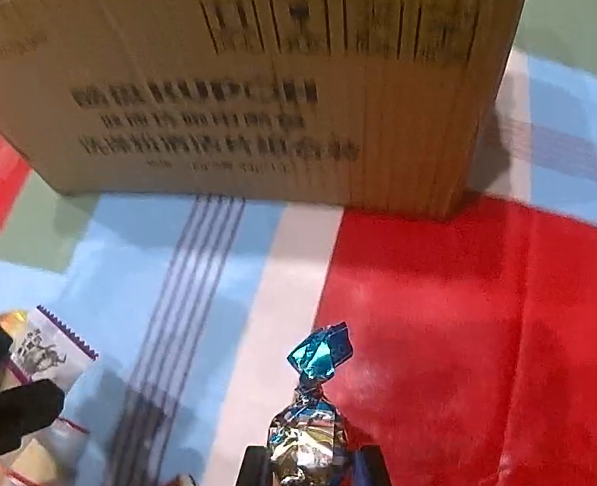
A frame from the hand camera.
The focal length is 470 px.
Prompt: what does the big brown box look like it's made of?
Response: cardboard

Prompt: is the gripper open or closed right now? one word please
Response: open

Prompt: How far into the scene is the surface at (x=373, y=78), counting from the camera? (in centimeters)
Response: 15.0

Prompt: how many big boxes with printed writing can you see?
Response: just one

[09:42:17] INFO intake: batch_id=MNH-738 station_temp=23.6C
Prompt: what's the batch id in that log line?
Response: it's MNH-738

